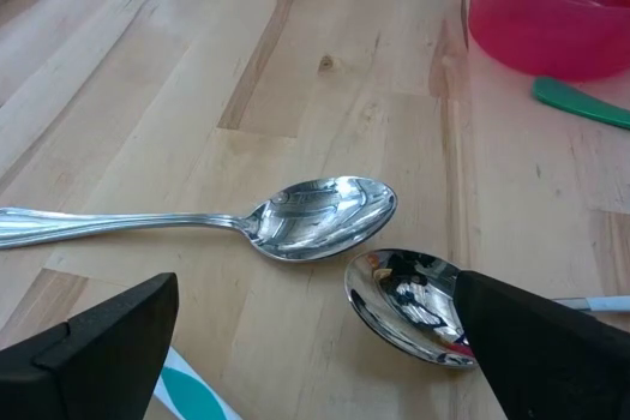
**Suppose the robot spins its wrist half a turn around the camera's viewing axis. Would the teal-handled spoon seen at (x=555, y=94) then appear left or right of the metal spoon seen at (x=328, y=211)?**
left

**If the metal spoon seen at (x=328, y=211) and the teal-handled spoon seen at (x=555, y=94) got mixed up and traded places, where would the teal-handled spoon seen at (x=555, y=94) sit relative to the metal spoon seen at (x=328, y=211) afterward, right or left?**
left

